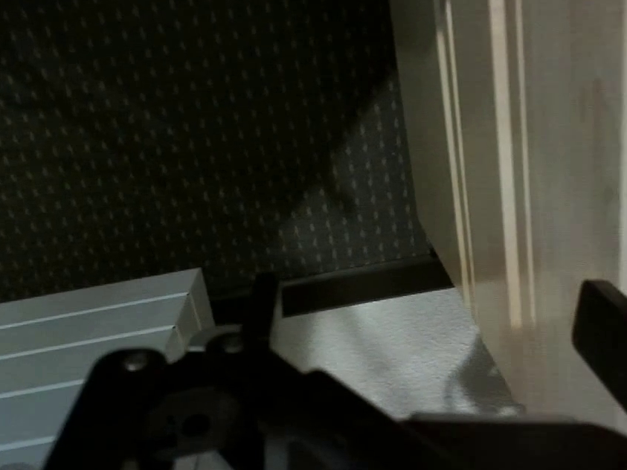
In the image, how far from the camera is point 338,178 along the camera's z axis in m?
0.816

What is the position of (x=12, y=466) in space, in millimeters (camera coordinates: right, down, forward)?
(-220, 170, 411)

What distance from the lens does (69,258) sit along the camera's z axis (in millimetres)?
869

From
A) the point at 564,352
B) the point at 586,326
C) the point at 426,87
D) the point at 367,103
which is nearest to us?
the point at 586,326

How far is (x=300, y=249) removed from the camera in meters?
0.860

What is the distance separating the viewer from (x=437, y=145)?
1.745ft

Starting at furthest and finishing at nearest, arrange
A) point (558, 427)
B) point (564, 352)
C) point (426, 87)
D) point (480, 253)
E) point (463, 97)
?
point (426, 87) → point (480, 253) → point (463, 97) → point (564, 352) → point (558, 427)

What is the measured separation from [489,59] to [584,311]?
0.228m

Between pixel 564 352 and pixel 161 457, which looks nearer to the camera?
pixel 161 457

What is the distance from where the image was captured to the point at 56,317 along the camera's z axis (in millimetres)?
641

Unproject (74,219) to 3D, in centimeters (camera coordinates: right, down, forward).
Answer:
(-36.2, -2.3, 84.4)

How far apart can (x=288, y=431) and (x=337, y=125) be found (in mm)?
724

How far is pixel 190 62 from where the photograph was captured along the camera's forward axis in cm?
75.8

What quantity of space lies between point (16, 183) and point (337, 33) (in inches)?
20.33

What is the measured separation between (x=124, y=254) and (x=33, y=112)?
0.240 metres

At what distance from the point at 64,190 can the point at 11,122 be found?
115 millimetres

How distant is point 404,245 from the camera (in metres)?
0.856

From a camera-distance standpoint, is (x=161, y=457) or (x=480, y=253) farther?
(x=480, y=253)

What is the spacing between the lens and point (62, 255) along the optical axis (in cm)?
86.7

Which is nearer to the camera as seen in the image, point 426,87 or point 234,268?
point 426,87

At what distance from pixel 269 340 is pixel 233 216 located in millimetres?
727

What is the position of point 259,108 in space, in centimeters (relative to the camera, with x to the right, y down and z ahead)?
(-7.6, -18.1, 78.0)

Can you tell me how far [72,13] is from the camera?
2.419 feet
